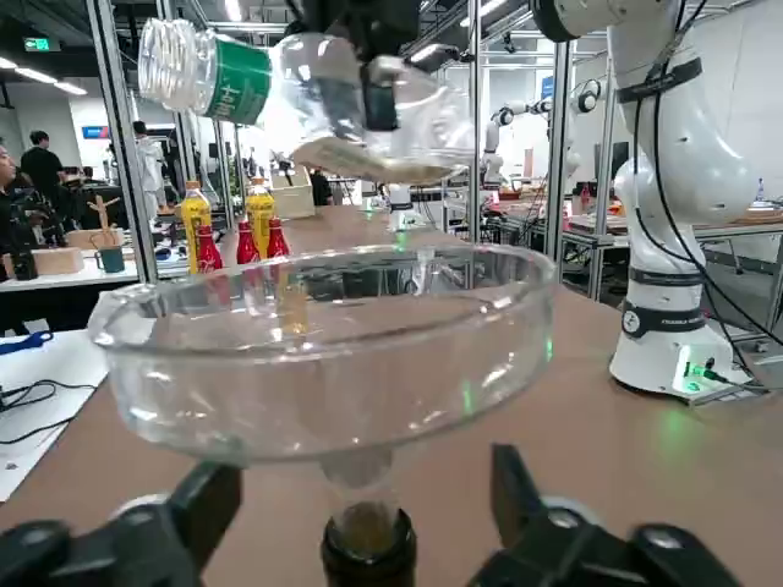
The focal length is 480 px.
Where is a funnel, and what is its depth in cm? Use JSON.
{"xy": [332, 356], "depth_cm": 8.8}
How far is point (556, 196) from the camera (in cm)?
155.1
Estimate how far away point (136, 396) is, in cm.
10.1
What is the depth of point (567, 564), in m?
0.082
